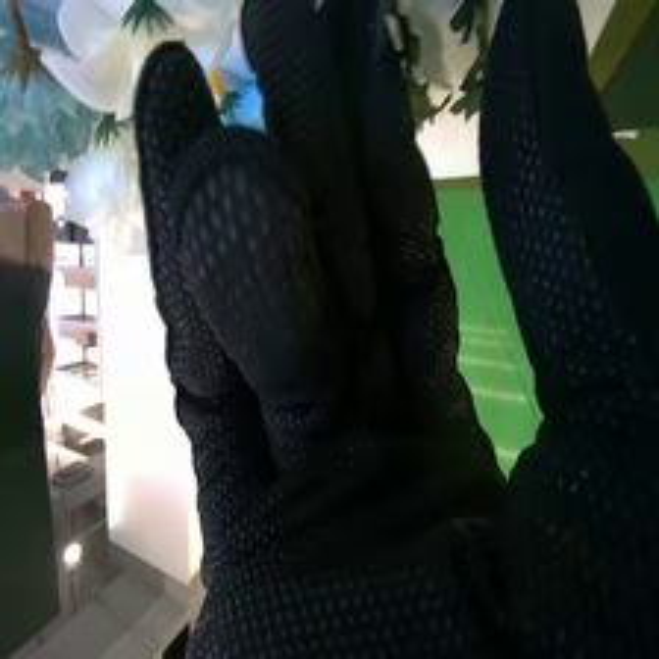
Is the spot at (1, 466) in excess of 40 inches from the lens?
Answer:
Nope.
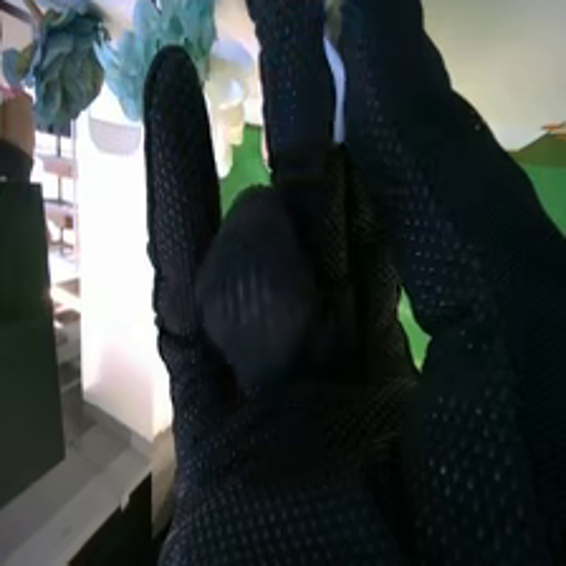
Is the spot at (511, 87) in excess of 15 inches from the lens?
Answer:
Nope.
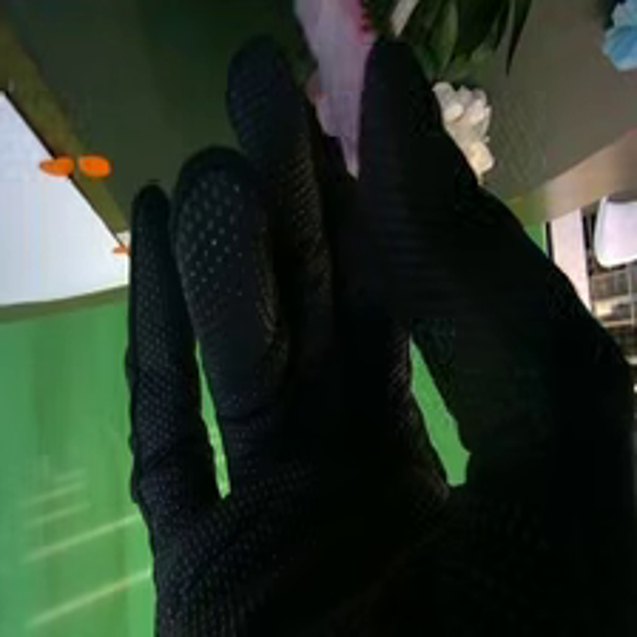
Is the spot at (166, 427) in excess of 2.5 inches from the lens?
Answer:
Yep.
